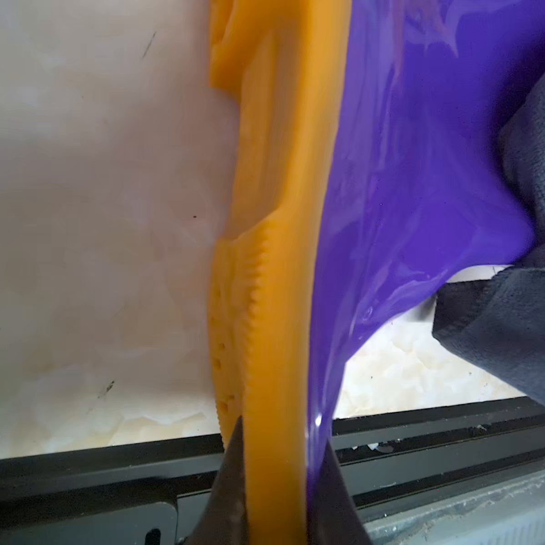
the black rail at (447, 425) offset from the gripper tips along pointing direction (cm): 7.4
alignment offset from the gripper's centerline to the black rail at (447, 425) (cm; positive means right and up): [11.8, -9.6]
